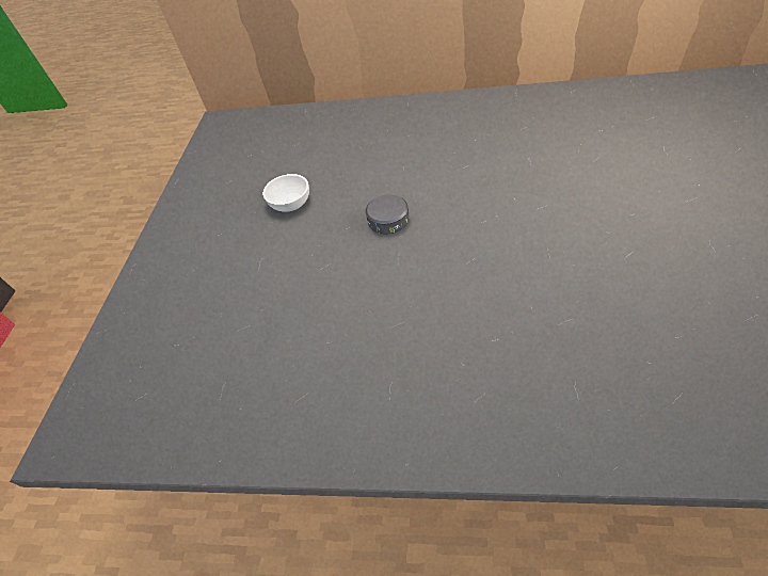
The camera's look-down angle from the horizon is 50 degrees.
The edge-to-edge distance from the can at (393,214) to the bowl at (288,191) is 138 millimeters.
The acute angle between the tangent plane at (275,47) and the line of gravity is 0 degrees.
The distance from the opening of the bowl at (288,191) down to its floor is 36 millimeters.
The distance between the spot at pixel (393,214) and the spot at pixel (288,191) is 272 millimeters.
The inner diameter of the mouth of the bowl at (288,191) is 91 millimeters.
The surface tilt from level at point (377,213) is 2 degrees.
